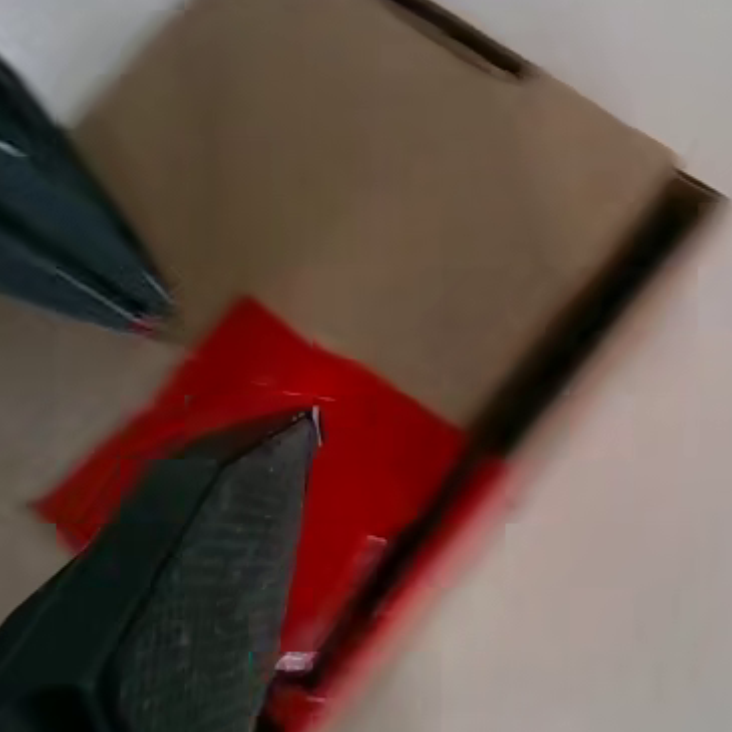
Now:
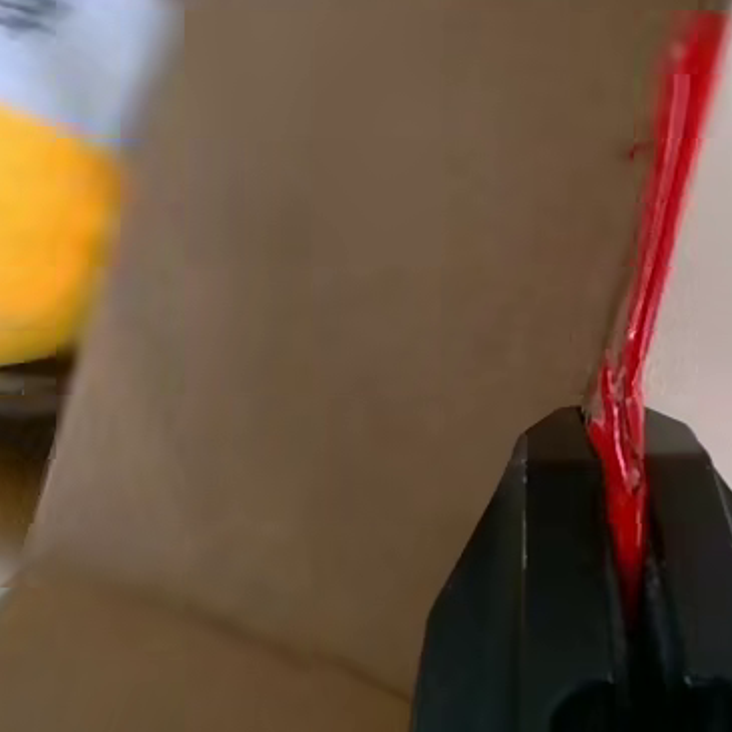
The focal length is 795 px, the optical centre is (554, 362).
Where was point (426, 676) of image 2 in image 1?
on the gripper
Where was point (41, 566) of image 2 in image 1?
out of view
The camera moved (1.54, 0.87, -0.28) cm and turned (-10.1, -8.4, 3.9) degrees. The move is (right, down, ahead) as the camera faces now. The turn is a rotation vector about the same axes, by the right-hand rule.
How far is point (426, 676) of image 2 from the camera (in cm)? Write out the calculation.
Match in image 1: it moves with the camera, so can't triangulate
Depth by eye ≈ 5.9 cm
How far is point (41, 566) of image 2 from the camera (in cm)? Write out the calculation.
Match in image 1: out of view, so can't triangulate
Depth by eye ≈ 15.0 cm
